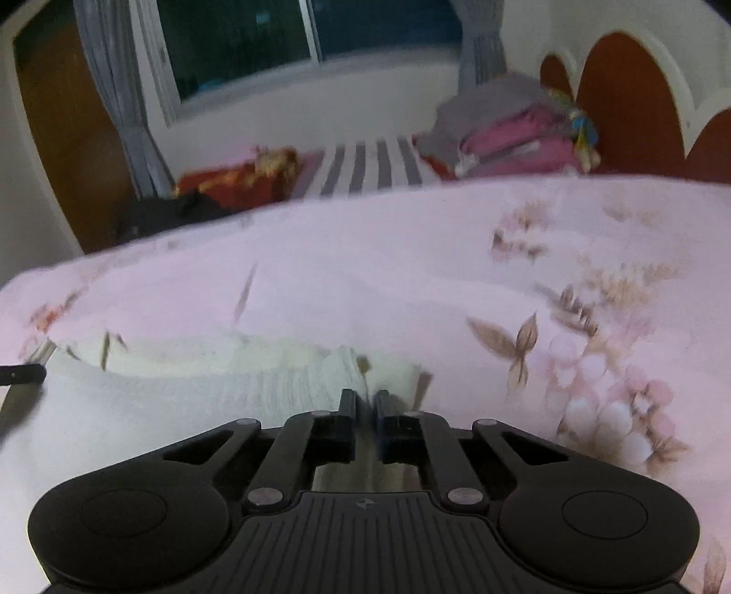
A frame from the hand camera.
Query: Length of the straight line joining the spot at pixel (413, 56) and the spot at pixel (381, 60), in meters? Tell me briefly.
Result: ~0.16 meters
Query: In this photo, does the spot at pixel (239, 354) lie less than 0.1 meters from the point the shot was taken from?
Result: No
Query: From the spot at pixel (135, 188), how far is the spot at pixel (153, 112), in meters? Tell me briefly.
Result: Somewhere around 0.47 meters.
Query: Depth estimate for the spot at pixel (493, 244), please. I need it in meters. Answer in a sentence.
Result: That's 0.28 meters.
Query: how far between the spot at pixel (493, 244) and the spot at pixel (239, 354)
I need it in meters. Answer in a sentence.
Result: They're about 0.22 meters apart.
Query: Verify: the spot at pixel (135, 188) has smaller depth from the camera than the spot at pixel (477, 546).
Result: No
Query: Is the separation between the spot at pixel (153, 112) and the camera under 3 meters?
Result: Yes
